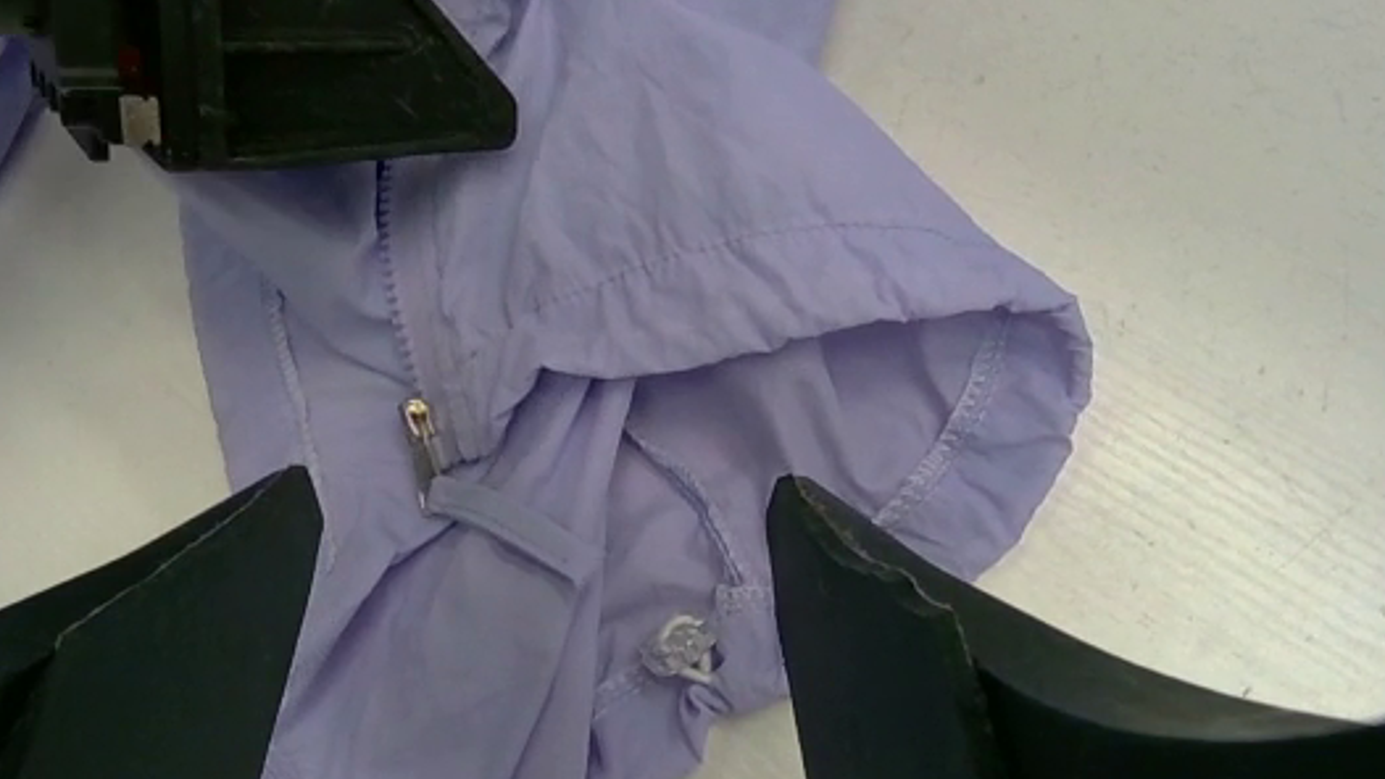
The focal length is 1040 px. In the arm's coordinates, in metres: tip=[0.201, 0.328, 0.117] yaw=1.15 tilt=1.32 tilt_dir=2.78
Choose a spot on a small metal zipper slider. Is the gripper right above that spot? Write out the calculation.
Small metal zipper slider: pixel (414, 411)
Where the gripper would land: (636, 629)
Offset right in the picture ≈ -0.052 m
Offset up in the picture ≈ 0.052 m
Picture right, in the arm's axes = (cos(yaw), sin(yaw)) = (cos(1.15), sin(1.15)) = (0.408, 0.913)
Picture up, in the arm's axes = (-sin(yaw), cos(yaw)) = (-0.913, 0.408)
Move = offset right × picture right + offset up × picture up = -0.052 × (0.408, 0.913) + 0.052 × (-0.913, 0.408) = (-0.069, -0.026) m
Goal = tip + move = (0.201, 0.328) + (-0.069, -0.026) = (0.132, 0.302) m
Distance to move = √((-0.069)² + (-0.026)²) = 0.074 m
Lined up (within 0.02 m)? 0.074 ≥ 0.02, so no
